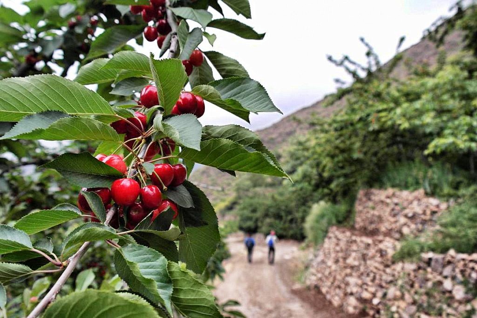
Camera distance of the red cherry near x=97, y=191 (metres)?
0.268

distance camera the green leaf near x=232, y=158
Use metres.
0.263

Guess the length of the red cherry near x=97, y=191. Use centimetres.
2.6

